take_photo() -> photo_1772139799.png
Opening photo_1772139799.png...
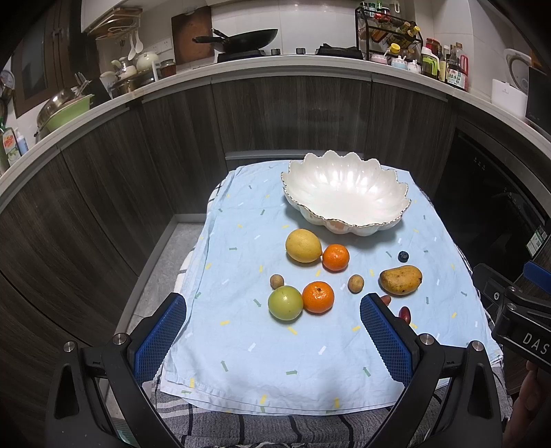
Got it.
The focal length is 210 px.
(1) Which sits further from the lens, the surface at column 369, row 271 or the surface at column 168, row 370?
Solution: surface at column 369, row 271
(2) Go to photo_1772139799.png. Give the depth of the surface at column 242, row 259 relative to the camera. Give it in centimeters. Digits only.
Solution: 37.3
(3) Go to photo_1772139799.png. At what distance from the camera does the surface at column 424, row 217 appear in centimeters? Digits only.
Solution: 40.9
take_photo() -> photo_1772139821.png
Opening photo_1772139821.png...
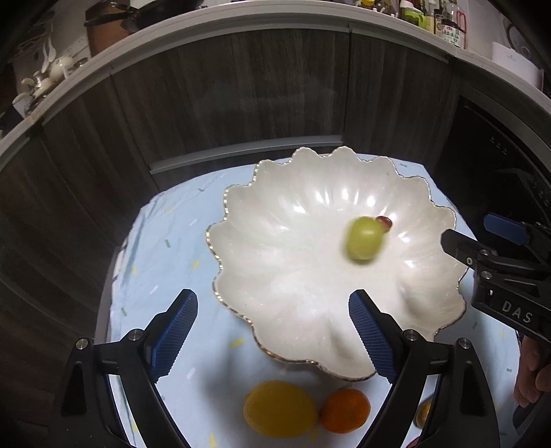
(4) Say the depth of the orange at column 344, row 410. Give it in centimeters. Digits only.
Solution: 12.1
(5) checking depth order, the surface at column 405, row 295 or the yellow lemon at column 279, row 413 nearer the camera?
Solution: yellow lemon at column 279, row 413
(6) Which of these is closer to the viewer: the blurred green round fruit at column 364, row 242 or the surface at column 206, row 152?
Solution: blurred green round fruit at column 364, row 242
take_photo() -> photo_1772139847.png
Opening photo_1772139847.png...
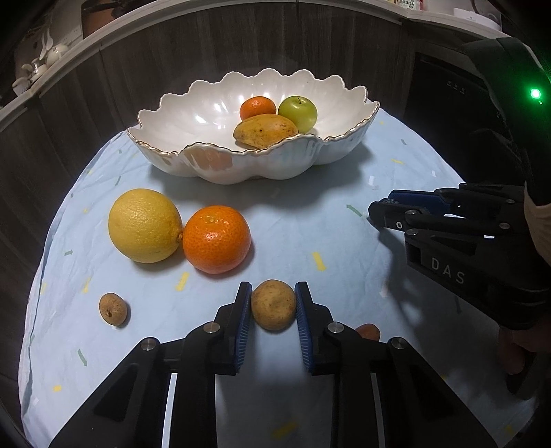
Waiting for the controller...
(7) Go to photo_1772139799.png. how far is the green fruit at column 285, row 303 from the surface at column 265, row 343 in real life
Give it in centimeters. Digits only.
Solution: 6.5
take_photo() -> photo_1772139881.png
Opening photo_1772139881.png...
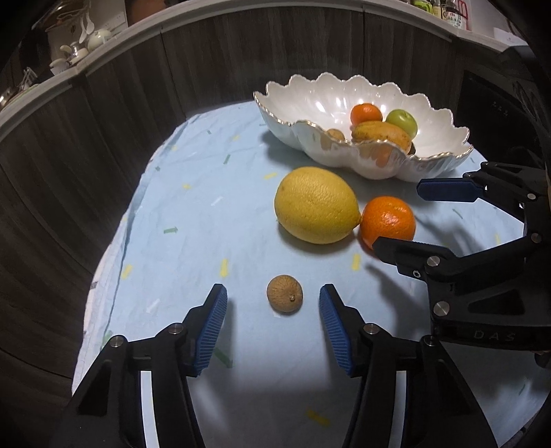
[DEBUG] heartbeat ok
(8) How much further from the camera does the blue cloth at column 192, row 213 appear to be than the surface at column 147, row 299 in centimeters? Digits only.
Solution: 5.1
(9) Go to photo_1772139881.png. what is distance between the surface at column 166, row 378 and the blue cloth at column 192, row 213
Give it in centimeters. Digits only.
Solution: 16.0
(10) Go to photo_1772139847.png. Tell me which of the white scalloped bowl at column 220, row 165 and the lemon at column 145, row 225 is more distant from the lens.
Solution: white scalloped bowl
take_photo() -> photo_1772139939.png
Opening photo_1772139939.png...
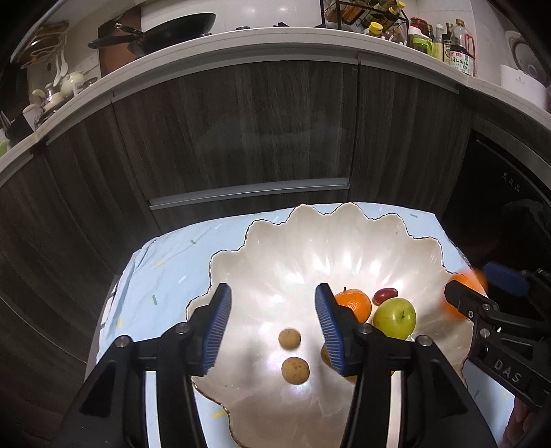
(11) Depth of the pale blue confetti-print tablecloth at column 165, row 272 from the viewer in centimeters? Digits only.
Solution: 27.9
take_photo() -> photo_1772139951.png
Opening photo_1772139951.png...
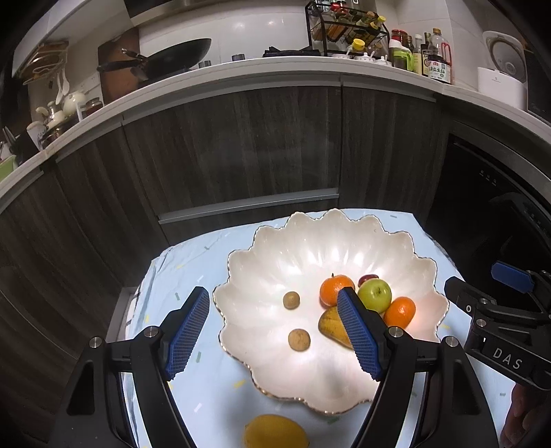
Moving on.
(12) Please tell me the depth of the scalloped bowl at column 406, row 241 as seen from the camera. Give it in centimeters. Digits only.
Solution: 26.6
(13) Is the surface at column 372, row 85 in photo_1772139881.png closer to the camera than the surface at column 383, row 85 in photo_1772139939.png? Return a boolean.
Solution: true
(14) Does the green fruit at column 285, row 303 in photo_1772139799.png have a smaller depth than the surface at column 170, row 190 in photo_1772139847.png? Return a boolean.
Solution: false
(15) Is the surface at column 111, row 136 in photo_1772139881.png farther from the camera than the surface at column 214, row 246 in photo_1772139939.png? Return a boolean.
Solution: true
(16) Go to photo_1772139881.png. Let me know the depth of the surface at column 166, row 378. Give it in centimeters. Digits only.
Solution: 4.9
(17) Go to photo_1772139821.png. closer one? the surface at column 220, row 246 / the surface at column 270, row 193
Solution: surface at column 220, row 246
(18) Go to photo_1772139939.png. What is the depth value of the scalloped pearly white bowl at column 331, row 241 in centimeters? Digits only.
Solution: 26.3
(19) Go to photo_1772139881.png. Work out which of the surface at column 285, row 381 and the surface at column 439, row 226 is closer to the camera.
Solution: surface at column 285, row 381
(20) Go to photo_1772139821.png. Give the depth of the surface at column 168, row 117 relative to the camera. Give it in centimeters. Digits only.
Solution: 43.4
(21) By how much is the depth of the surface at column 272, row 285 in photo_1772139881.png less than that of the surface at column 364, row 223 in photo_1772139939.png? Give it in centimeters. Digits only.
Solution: 12.8
